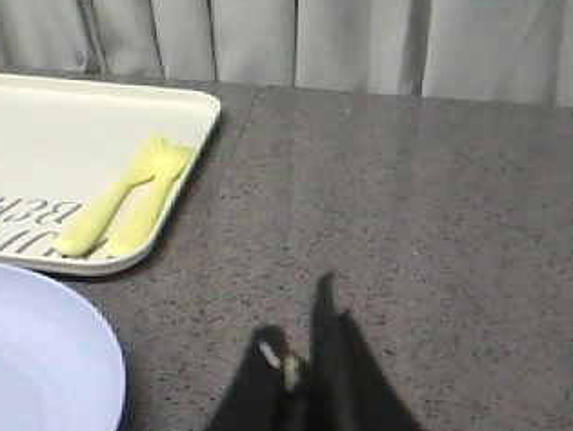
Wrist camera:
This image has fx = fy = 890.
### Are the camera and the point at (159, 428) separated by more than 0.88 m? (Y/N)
N

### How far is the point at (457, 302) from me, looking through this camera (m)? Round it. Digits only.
0.51

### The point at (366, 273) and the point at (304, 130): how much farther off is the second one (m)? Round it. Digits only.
0.17

